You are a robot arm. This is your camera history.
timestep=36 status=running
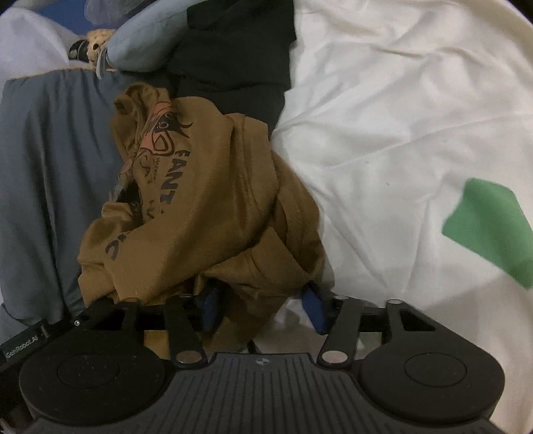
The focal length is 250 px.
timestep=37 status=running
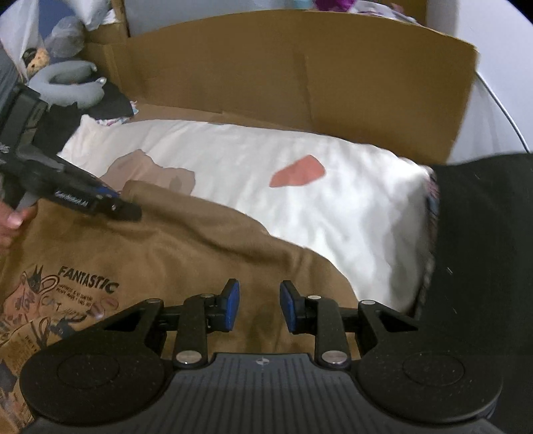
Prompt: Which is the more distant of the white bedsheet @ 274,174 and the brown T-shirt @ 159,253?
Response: white bedsheet

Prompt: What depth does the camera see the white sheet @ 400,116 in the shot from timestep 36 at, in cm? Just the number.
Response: 11.1

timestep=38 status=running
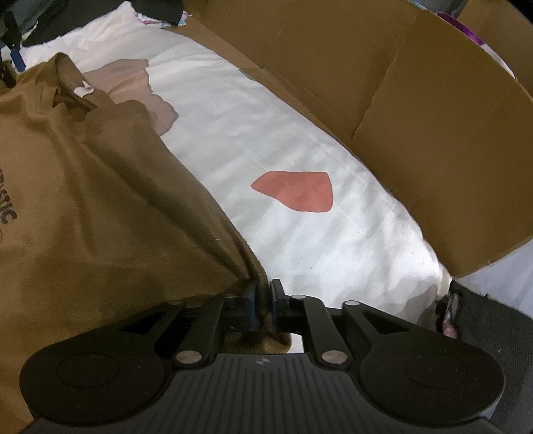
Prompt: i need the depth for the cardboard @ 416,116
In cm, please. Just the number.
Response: 21.0

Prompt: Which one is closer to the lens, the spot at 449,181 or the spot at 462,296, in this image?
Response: spot at 462,296

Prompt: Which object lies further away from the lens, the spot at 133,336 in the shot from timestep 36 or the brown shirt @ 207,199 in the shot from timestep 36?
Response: brown shirt @ 207,199 in the shot from timestep 36

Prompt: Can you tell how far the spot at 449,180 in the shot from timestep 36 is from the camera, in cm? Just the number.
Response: 8.6

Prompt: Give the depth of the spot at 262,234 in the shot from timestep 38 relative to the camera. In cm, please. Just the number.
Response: 18.1

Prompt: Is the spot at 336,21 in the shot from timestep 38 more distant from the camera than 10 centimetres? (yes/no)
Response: yes

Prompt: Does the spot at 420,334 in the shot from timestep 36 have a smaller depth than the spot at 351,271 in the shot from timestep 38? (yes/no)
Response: yes

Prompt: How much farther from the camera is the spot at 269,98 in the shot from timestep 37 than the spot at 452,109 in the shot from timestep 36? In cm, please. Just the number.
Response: 32.4

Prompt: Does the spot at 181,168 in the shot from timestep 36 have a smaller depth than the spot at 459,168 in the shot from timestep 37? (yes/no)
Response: yes

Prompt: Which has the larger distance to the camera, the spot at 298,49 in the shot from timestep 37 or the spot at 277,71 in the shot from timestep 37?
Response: spot at 277,71 in the shot from timestep 37

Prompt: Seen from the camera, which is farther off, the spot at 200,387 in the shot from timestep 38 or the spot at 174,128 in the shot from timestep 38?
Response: spot at 174,128 in the shot from timestep 38

